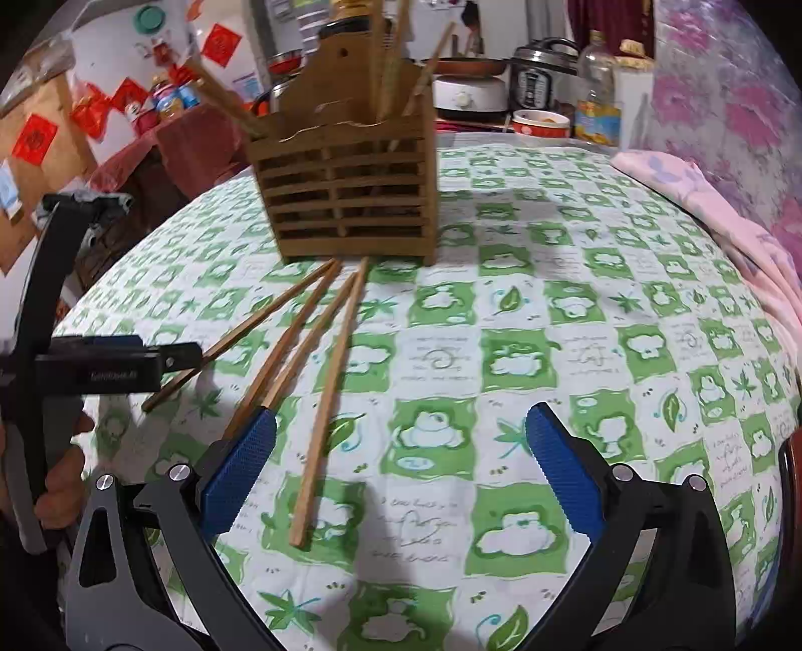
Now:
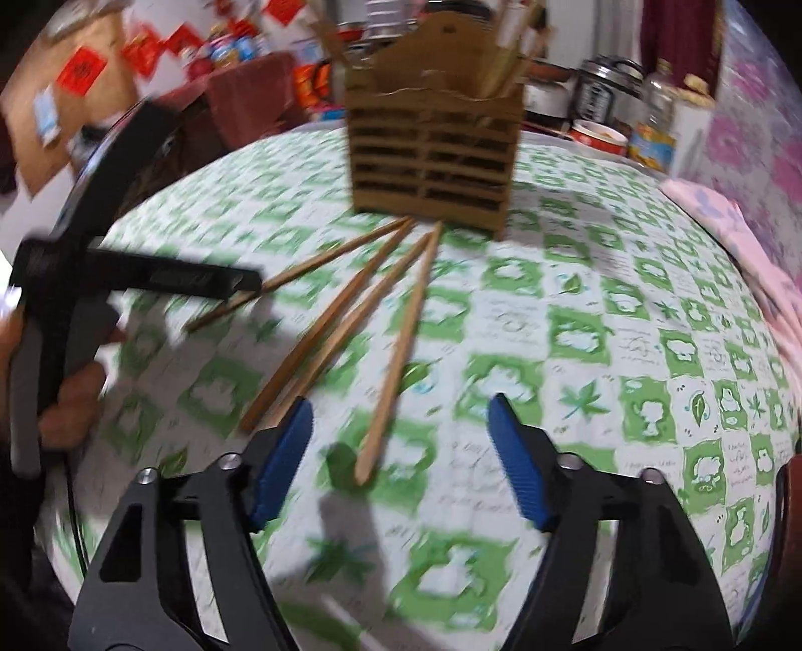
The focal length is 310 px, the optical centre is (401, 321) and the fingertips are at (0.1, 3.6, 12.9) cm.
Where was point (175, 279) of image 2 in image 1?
[110, 377]
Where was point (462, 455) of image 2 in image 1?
[391, 510]
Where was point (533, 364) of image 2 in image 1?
[464, 402]
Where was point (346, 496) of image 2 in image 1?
[287, 556]
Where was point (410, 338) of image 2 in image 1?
[334, 394]
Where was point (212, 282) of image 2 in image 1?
[139, 377]
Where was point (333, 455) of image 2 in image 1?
[272, 520]
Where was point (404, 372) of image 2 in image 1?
[331, 430]
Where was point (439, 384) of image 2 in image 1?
[365, 440]
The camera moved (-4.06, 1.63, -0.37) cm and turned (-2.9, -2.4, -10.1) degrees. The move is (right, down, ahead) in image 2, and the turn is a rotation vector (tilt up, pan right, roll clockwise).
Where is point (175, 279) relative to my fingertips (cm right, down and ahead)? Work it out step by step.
In image 1: (110, 377)
Lens distortion: too large to triangulate
Estimated depth ≈ 11.7 cm
Right of the camera ≈ -10.8 cm
Down from the camera ≈ -2.0 cm
From the fingertips = (right, down, depth) − fingertips = (-10.8, -2.0, 11.7) − (0.1, 3.6, 12.9) = (-10.9, -5.6, -1.2) cm
Between the fingers? no
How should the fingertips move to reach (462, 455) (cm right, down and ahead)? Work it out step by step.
In image 1: (391, 510)
Lens distortion: too large to triangulate
Estimated depth ≈ 12.6 cm
Right of the camera ≈ 2.7 cm
Down from the camera ≈ 5.9 cm
From the fingertips = (right, down, depth) − fingertips = (2.7, 5.9, 12.6) − (0.1, 3.6, 12.9) = (2.6, 2.3, -0.3) cm
Between the fingers? no
